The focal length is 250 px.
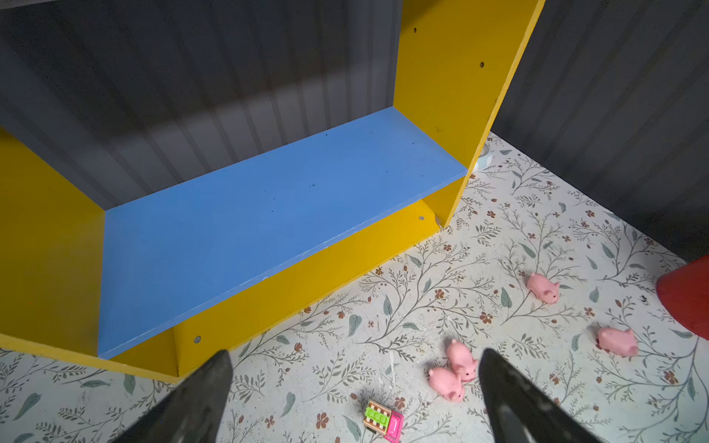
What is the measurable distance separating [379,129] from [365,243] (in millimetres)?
194

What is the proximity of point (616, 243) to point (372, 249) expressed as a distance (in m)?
0.46

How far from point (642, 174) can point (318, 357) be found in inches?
26.65

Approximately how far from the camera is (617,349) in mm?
347

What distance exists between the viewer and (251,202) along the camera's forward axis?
0.35 m

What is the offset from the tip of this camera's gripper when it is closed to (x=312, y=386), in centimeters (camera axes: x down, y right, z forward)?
(16.4, -5.8, 25.3)

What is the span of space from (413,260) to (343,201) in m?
0.19

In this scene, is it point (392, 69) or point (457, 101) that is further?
point (392, 69)

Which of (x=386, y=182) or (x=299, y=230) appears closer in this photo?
(x=299, y=230)

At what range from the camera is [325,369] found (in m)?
0.36

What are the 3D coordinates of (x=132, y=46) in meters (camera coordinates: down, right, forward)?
(-0.232, -0.315, 0.351)

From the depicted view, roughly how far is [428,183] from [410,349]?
0.23m

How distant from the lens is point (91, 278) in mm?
275

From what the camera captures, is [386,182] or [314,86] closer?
[386,182]

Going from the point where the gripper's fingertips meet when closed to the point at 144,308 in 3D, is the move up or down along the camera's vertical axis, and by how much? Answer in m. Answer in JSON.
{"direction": "down", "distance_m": 0.037}

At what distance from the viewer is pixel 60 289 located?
23.3cm

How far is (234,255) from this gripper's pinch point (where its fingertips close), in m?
0.25

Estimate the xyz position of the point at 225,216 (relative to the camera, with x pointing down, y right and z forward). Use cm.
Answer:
(-0.6, -17.6, 33.7)

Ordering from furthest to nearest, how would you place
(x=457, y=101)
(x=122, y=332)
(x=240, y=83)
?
1. (x=240, y=83)
2. (x=457, y=101)
3. (x=122, y=332)

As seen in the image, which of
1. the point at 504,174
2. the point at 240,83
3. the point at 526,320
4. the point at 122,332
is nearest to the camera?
the point at 122,332

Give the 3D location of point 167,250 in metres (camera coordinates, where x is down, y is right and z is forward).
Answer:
(0.034, -0.233, 0.308)

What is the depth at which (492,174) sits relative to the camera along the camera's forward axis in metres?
0.57

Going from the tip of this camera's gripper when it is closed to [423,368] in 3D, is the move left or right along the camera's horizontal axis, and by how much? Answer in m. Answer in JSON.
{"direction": "right", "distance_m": 0.099}

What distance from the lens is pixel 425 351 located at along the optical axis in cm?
36.8

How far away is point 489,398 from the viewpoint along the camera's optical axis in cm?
8.7

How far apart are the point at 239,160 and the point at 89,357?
1.294ft

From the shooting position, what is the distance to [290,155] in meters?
0.41
